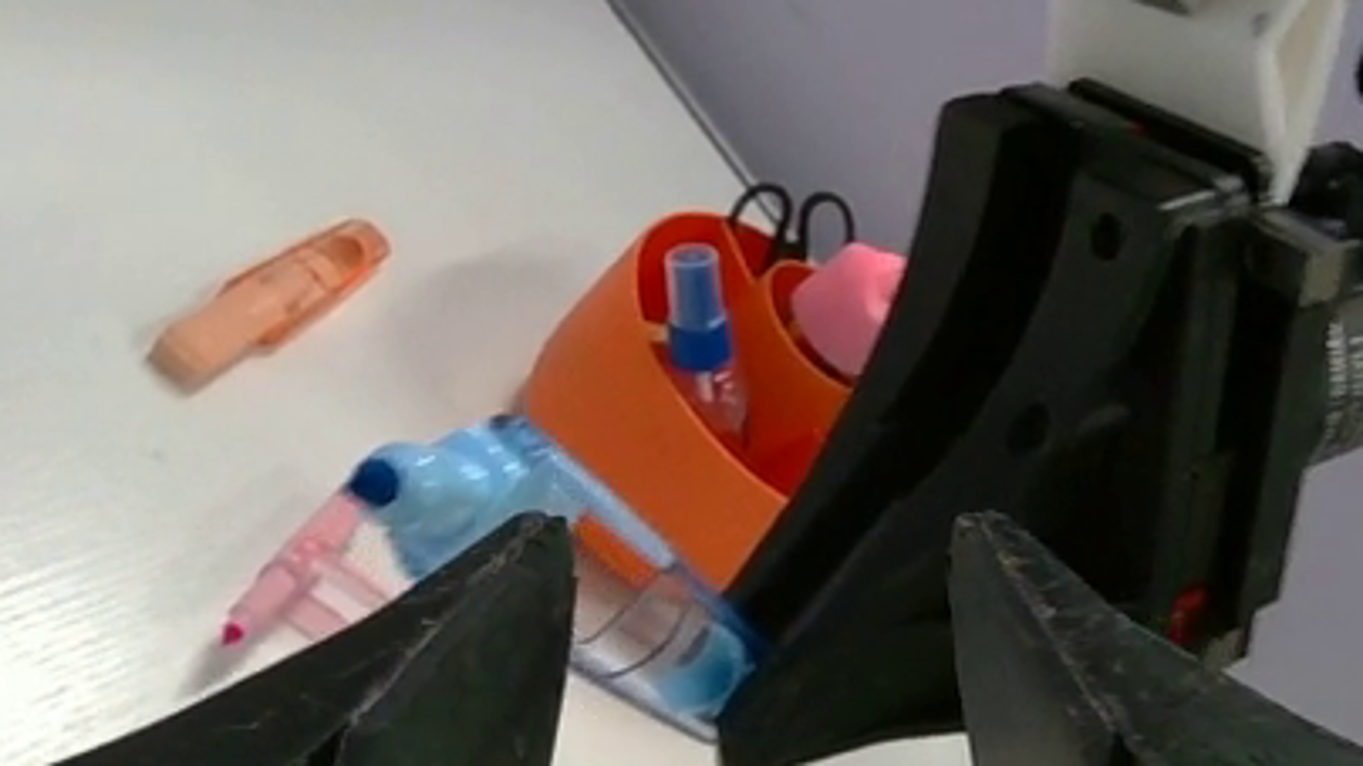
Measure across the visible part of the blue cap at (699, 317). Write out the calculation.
True span ≈ 4.4 cm
Edges: (697, 244), (702, 372)
Span in pixels = sqrt((702 - 697)^2 + (372 - 244)^2) = 128 px
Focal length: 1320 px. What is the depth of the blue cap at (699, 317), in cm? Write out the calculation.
Depth = focal length * true span / span in pixels = 1320 * 4.4 / 128 = 45.4 cm
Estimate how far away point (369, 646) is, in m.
0.10
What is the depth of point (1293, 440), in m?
0.22
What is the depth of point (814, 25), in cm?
80.6
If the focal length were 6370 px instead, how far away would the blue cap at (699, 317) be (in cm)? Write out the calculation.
Depth = focal length * true span / span in pixels = 6370 * 4.4 / 128 = 219.0 cm
